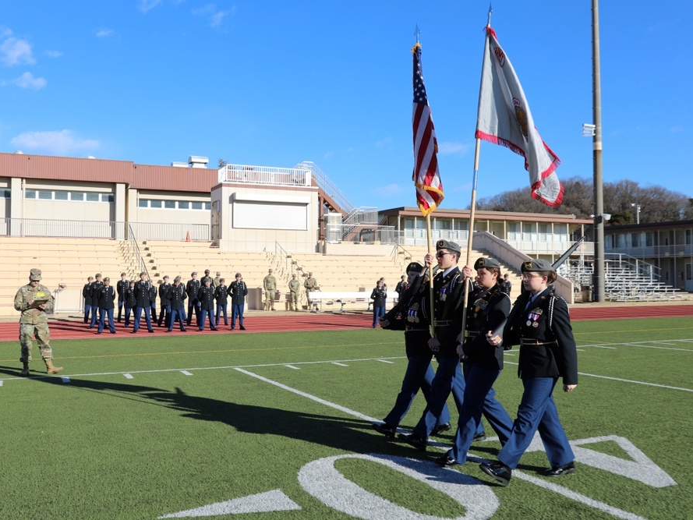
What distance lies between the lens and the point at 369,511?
14.6 ft

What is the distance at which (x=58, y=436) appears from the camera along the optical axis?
6.44m

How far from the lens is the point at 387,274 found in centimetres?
3516

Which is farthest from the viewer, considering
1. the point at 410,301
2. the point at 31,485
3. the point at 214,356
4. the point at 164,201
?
the point at 164,201

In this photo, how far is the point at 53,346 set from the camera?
50.9 ft

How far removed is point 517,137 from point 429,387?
110 inches

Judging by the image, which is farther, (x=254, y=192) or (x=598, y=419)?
(x=254, y=192)

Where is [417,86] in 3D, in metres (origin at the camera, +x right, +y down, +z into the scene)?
(0.81, -1.97, 7.52)

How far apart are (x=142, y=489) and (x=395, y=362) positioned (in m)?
7.96

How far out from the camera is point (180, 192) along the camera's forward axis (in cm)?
4508

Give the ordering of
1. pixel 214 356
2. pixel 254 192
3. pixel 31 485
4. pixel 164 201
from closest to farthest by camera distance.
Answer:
1. pixel 31 485
2. pixel 214 356
3. pixel 254 192
4. pixel 164 201

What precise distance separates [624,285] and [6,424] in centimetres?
3926

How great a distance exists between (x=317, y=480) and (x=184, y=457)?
4.46 ft

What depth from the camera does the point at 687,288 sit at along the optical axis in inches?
2056

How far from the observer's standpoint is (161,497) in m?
4.69

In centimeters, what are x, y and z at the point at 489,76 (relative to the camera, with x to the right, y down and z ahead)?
(153, -196, 706)

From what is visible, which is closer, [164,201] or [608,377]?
[608,377]

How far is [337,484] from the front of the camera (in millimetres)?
4980

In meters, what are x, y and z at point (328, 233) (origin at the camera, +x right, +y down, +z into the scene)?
(-1.11, -1.63, 40.58)

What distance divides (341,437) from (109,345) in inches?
432

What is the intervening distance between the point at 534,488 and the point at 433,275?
2320 mm

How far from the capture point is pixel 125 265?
1228 inches

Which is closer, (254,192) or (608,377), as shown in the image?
(608,377)
